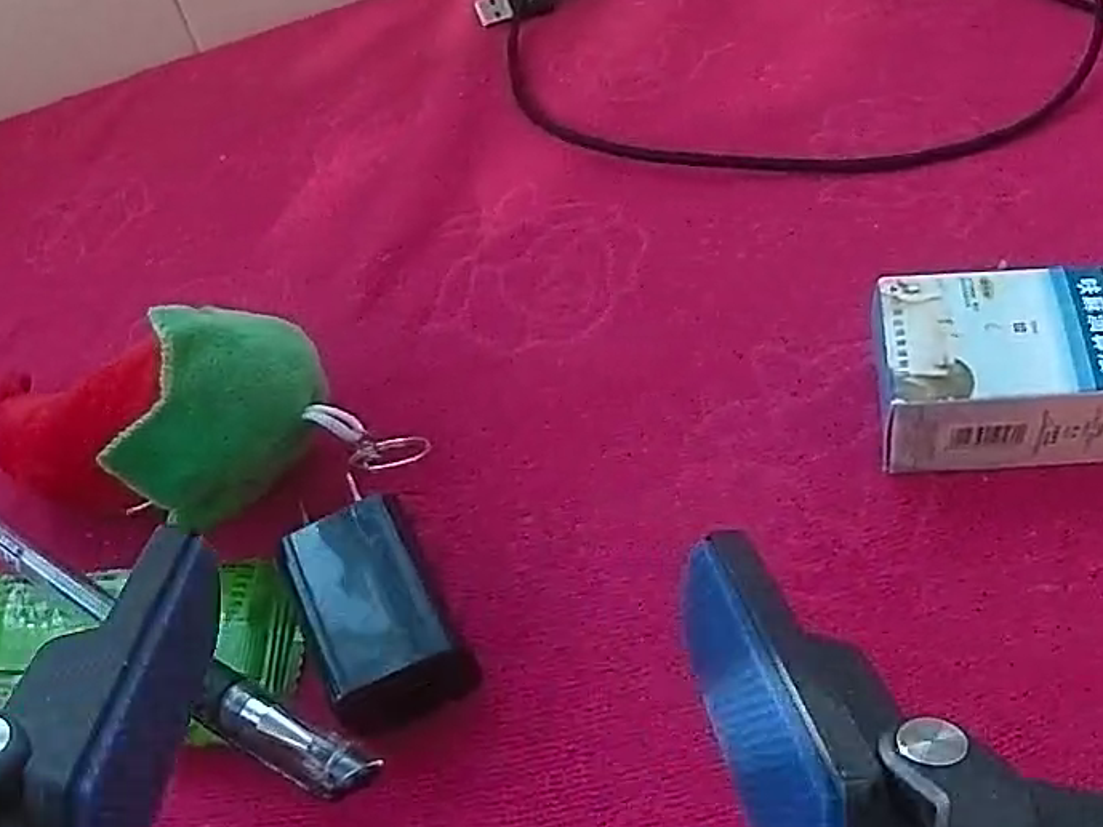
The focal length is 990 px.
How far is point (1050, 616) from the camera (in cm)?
15.9
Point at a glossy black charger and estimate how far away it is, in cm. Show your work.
Pixel: (377, 605)
Edge pixels: (309, 646), (435, 584)
Size in the image = √((435 − 309)² + (646 − 584)²) = 140 px
Real size ≈ 2.8 cm
Depth = focal length × real size / size in the image = 990 × 2.8 / 140 = 19.8 cm
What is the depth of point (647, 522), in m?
0.205
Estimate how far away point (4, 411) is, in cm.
25.0
